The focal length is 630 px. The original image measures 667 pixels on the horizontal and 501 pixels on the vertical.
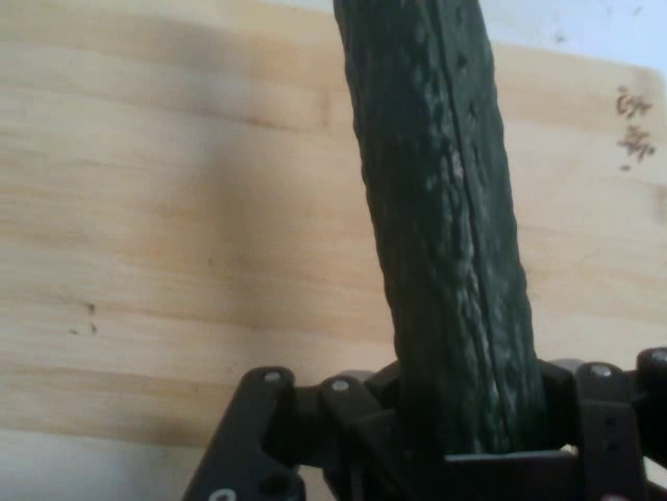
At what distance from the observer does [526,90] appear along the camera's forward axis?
0.289 m

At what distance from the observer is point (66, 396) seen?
222 mm

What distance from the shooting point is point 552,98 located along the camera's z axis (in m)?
0.290

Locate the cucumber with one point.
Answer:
(443, 231)

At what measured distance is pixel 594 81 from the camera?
11.64 inches

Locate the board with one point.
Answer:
[157,231]

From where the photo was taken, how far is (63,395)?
222mm
